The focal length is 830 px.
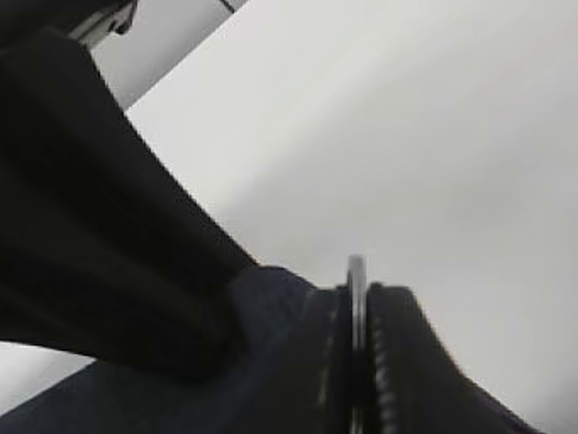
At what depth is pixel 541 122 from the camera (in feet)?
1.40

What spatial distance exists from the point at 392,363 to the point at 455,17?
0.48 m

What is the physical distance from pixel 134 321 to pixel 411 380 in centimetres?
8.3

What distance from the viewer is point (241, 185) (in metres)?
0.59

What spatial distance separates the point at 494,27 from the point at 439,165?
109 mm

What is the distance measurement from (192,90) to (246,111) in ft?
0.37

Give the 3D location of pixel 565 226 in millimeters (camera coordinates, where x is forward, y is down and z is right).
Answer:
(377, 5, 128)

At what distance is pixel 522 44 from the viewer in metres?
0.48

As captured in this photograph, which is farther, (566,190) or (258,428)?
(566,190)

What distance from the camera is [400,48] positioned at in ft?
1.86

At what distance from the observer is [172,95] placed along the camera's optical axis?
78.0cm

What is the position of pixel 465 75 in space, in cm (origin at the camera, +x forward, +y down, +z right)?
(49.7, -8.6, 10.7)

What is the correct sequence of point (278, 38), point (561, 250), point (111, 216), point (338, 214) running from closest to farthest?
point (111, 216)
point (561, 250)
point (338, 214)
point (278, 38)

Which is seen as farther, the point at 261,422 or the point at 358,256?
the point at 358,256

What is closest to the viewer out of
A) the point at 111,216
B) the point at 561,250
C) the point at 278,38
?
the point at 111,216

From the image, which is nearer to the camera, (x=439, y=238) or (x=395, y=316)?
(x=395, y=316)

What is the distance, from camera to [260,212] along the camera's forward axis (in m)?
0.56

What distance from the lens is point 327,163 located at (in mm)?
540

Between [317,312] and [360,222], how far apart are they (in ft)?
1.23

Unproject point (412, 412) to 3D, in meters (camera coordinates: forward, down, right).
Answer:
(0.085, 0.020, 0.013)

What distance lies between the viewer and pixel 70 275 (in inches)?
6.47

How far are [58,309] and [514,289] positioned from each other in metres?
0.26

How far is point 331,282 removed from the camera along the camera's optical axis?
46.7 centimetres
